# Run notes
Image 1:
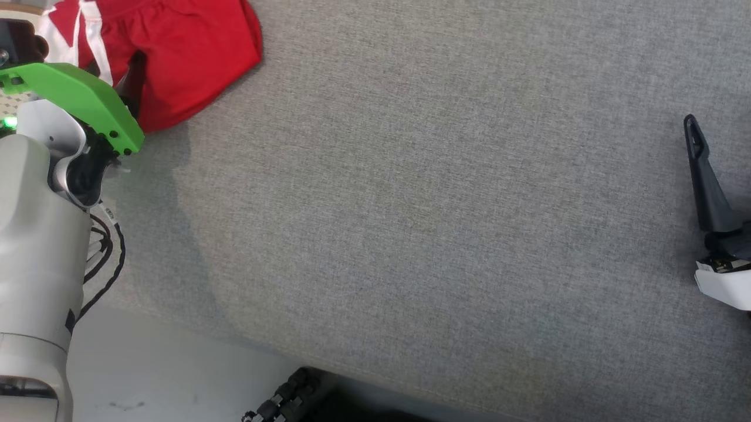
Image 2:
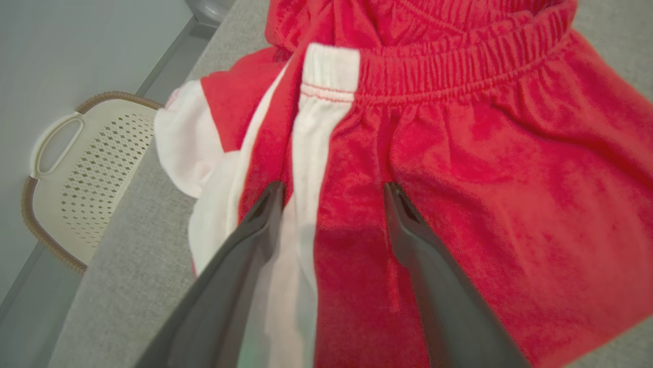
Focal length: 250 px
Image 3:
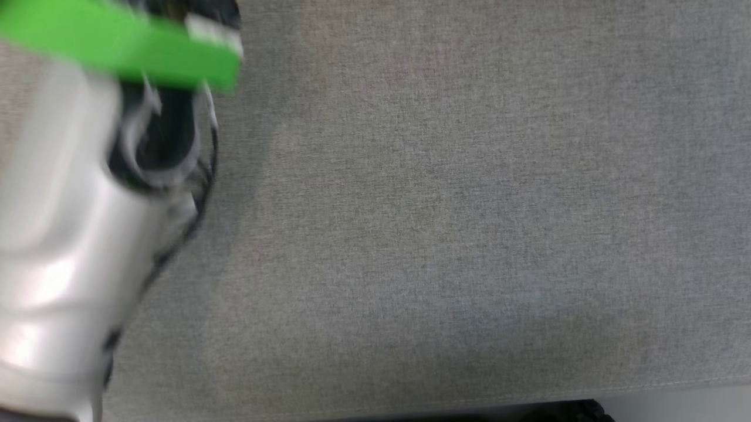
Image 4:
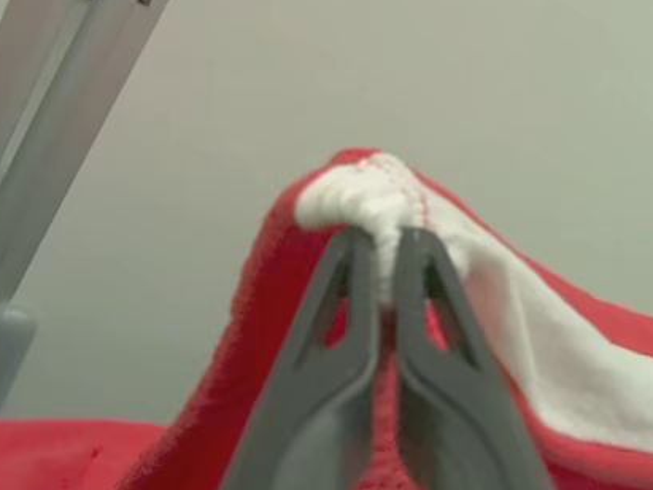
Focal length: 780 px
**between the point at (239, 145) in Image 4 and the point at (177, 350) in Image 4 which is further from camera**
point at (177, 350) in Image 4

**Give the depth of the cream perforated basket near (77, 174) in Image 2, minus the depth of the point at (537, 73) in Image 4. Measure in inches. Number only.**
-7.5

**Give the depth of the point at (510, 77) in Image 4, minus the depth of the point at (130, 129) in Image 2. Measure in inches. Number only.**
5.1

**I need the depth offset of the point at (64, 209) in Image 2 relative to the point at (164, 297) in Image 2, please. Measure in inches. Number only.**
11.7

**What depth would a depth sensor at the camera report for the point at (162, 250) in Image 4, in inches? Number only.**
22.4

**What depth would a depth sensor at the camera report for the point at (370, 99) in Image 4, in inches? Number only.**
22.4

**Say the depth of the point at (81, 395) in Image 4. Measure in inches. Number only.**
24.3

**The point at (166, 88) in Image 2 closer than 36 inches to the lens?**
yes

